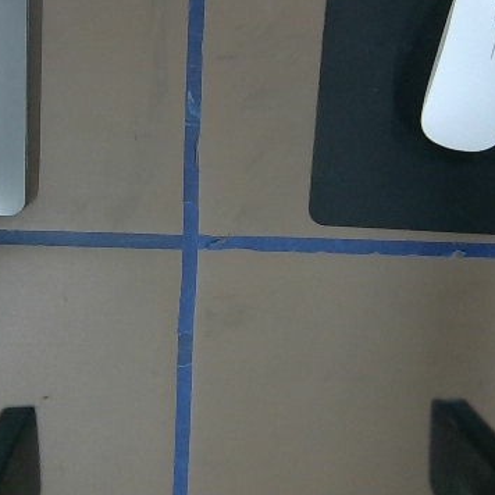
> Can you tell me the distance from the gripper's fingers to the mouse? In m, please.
0.316 m
